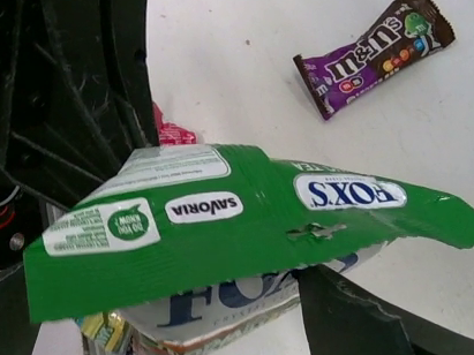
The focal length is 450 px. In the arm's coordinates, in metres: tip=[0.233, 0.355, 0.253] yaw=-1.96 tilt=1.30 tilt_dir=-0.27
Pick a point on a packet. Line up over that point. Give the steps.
Packet: pixel (411, 31)
Spot straight below the gripper: (297, 348)
Offset right in the picture ≈ 0.118 m
Offset up in the picture ≈ 0.244 m
Picture right, in the arm's axes = (cos(yaw), sin(yaw)) = (cos(-1.96), sin(-1.96)) = (-0.379, -0.925)
Picture up, in the arm's axes = (-sin(yaw), cos(yaw)) = (0.925, -0.379)
Move = offset right × picture right + offset up × picture up = 0.118 × (-0.379, -0.925) + 0.244 × (0.925, -0.379) = (0.181, -0.202) m
Target = tip + move = (0.233, 0.355) + (0.181, -0.202) = (0.414, 0.153) m
Length of the move = √(0.181² + (-0.202)²) = 0.271 m
Already lined up (within 0.02 m)? 0.271 ≥ 0.02, so no
